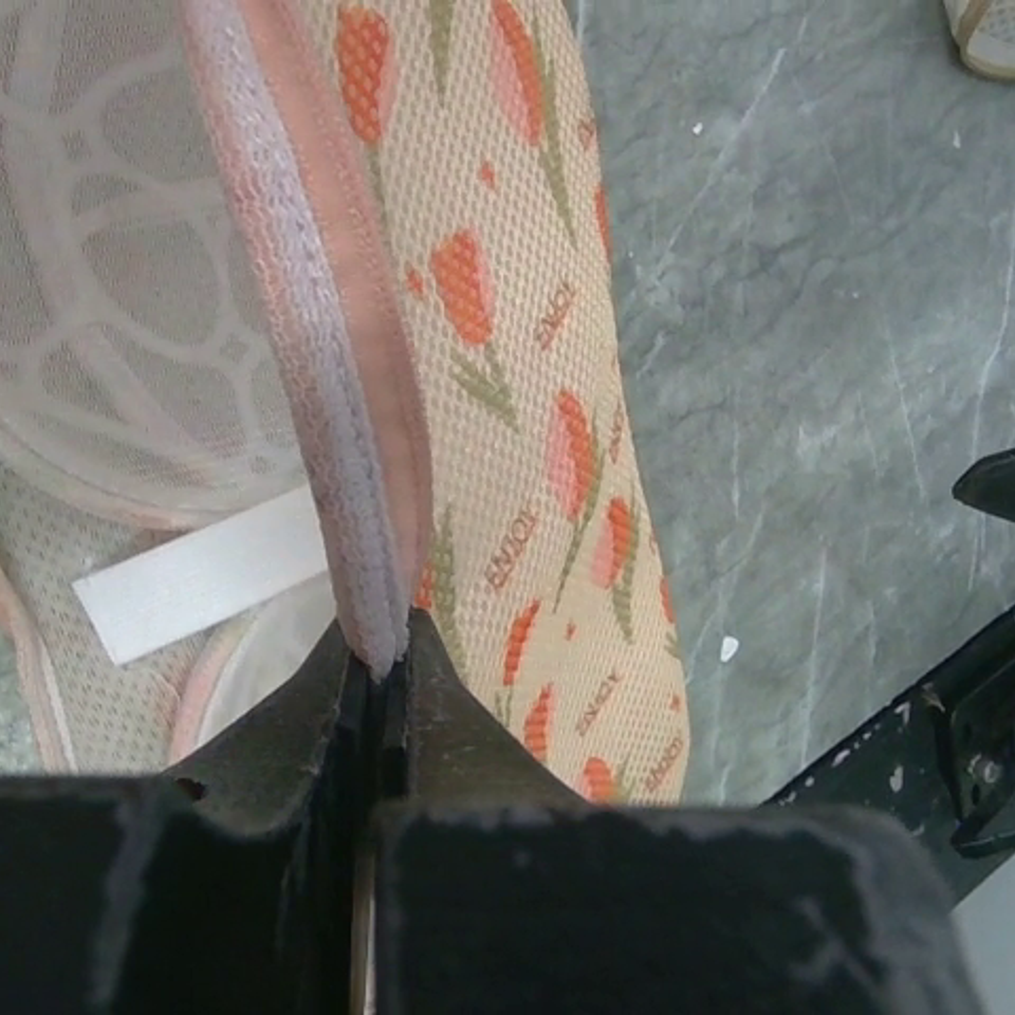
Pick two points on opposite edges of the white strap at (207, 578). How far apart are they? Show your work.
Physical size ≈ 2.4 cm
Opposite edges: (189, 533), (225, 621)
Apparent size = √((225 - 189)² + (621 - 533)²) = 95 px
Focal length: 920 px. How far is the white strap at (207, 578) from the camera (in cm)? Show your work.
Depth = focal length × physical size / apparent size = 920 × 2.4 / 95 = 23.2 cm
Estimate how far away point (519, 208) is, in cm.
19.0
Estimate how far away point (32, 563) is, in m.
0.198
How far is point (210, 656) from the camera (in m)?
0.224
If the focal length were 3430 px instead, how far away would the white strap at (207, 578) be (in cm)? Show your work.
Depth = focal length × physical size / apparent size = 3430 × 2.4 / 95 = 86.7 cm
